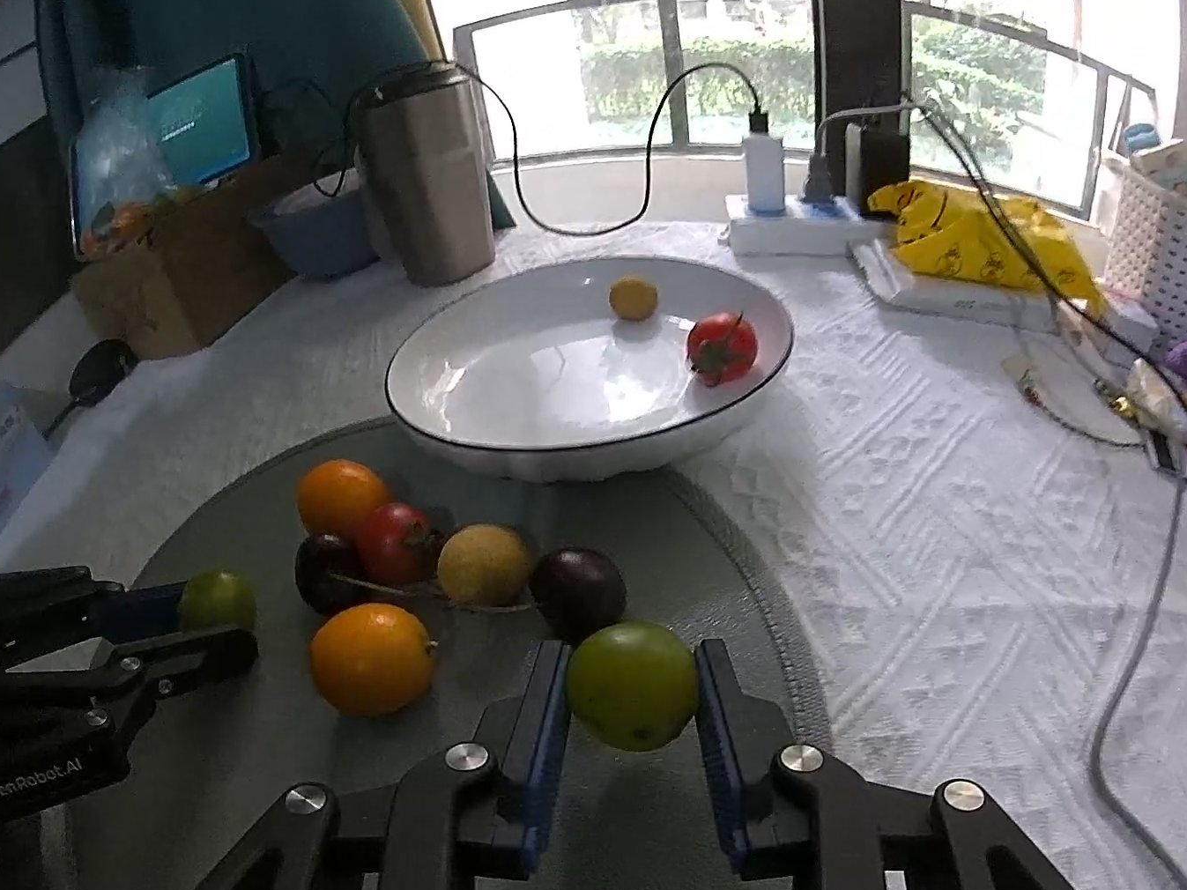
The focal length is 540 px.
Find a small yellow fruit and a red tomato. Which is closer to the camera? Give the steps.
Small yellow fruit: at (634, 297), depth: about 26.4 cm
Red tomato: at (723, 348), depth: about 20.5 cm
Depths: 20.5 < 26.4
Answer: red tomato
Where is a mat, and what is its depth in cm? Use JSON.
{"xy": [727, 605], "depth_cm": 15.8}
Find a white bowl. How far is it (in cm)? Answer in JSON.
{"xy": [497, 394], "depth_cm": 23.8}
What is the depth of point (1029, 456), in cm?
18.3
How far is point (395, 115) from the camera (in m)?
0.260
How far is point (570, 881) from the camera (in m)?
0.109
